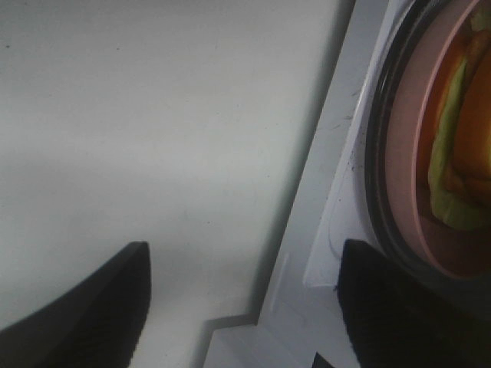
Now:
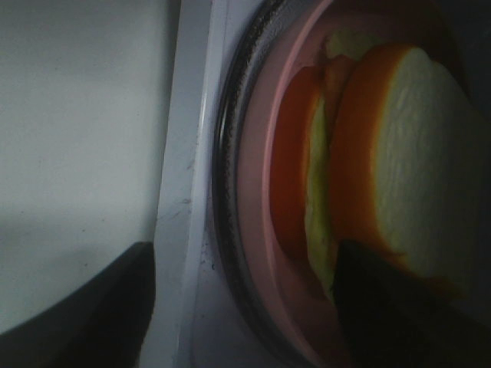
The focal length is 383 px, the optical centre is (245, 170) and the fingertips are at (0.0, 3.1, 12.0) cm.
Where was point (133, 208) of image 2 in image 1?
[296, 120]
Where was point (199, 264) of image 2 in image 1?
[346, 163]
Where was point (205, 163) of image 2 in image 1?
[368, 95]
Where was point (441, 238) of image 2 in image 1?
out of view
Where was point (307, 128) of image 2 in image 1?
[449, 79]
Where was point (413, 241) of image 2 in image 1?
out of view
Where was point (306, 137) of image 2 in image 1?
[447, 86]
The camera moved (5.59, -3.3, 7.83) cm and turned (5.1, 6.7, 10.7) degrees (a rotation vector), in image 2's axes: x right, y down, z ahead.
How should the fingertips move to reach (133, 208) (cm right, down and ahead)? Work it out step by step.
In image 1: (296, 120)
Lens distortion: small
Corrected for the turn = (296, 120) rotated by (-5.1, -6.7, -10.7) degrees = (244, 150)
Shift in x = 244 − 133 = 111 px
Pixels from centre = 244 − 245 = -1 px
Depth = (focal length × move right − pixels from centre × move ahead) / shift = (383 × 5.59 − (-1) × 7.83) / 111 = (2140.97 − (-7.83)) / 111 = 2148.8 / 111 = 19.4 cm
Right of the camera = (x − centre x) × depth / focal length = (133 − 245) × 19.4 / 383 = -5.7 cm
Down from the camera = (y − centre y) × depth / focal length = (208 − 170) × 19.4 / 383 = 1.9 cm
From the fingertips = (right, down, depth) − fingertips = (-5.7, 1.9, 19.4) − (0.0, 3.1, 12.0) = (-5.7, -1.2, 7.4) cm
Between the fingers? no
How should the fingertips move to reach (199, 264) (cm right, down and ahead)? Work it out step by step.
In image 1: (346, 163)
Lens distortion: small
Corrected for the turn = (346, 163) rotated by (-5.1, -6.7, -10.7) degrees = (300, 183)
Shift in x = 300 − 199 = 101 px
Pixels from centre = 300 − 245 = 55 px
Depth = (focal length × move right − pixels from centre × move ahead) / shift = (383 × 5.59 − 55 × 7.83) / 101 = (2140.97 − 430.65) / 101 = 1710.32 / 101 = 16.9 cm
Right of the camera = (x − centre x) × depth / focal length = (199 − 245) × 16.9 / 383 = -2.0 cm
Down from the camera = (y − centre y) × depth / focal length = (264 − 170) × 16.9 / 383 = 4.1 cm
From the fingertips = (right, down, depth) − fingertips = (-2.0, 4.1, 16.9) − (0.0, 3.1, 12.0) = (-2.0, 1.0, 4.9) cm
Between the fingers? no
